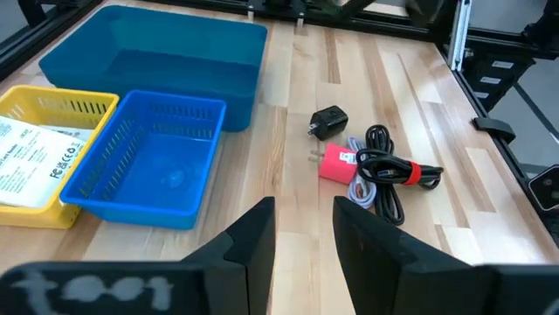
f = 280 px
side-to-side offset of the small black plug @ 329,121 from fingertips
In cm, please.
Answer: About 5.1 cm to the right.
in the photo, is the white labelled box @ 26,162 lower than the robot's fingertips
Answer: No.
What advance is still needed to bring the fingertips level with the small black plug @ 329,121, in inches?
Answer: Still 10.5 in.
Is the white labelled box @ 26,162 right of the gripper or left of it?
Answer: The white labelled box @ 26,162? left.
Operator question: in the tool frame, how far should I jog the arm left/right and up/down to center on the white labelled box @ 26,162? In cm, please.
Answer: The gripper should go 24.0 cm to the left and 3.2 cm down.
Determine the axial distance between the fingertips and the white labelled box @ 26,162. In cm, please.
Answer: The white labelled box @ 26,162: 13.9 cm.
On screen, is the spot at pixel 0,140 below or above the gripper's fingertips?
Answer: The spot at pixel 0,140 appears above the gripper's fingertips in the image.
